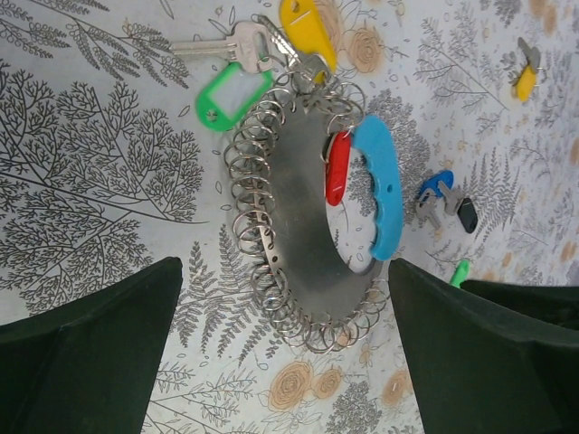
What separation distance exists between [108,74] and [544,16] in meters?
0.419

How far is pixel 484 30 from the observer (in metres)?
0.298

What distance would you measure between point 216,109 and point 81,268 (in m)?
0.097

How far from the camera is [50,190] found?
0.143m

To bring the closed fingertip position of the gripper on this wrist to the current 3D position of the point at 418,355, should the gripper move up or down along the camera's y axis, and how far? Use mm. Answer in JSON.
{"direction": "down", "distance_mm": 27}

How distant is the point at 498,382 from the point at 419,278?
1.93 inches

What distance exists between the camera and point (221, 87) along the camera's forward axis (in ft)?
0.573

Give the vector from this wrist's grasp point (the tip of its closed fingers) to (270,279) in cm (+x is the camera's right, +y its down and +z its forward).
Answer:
(-0.9, 1.8, 7.3)

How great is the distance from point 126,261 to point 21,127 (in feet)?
0.228

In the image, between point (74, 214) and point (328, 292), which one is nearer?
point (74, 214)

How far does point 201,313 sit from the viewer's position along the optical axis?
19.8cm

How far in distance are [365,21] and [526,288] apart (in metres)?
0.221

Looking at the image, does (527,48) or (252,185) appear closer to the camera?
(252,185)

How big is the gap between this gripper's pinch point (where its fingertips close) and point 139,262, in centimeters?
7.3

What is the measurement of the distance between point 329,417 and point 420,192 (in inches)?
8.04

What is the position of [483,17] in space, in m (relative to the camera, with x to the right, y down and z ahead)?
(0.162, -0.172, 0.293)

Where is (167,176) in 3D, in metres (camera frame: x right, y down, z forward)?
(-0.060, -0.022, 0.169)

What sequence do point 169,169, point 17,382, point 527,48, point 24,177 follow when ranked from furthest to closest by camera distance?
point 527,48, point 169,169, point 24,177, point 17,382

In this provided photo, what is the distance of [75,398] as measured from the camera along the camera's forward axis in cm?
7.8

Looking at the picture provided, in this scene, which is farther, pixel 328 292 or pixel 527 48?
pixel 527 48

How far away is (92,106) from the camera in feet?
0.474

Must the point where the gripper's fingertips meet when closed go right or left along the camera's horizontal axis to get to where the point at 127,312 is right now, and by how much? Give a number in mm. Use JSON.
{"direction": "left", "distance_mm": 44}

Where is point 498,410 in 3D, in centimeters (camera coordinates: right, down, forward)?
(4.4, 4.0, 7.3)

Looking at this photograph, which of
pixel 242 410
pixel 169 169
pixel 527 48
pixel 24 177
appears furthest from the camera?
pixel 527 48

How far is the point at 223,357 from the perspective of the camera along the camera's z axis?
0.700 feet

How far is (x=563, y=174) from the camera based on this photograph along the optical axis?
0.492 m

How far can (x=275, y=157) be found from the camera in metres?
0.202
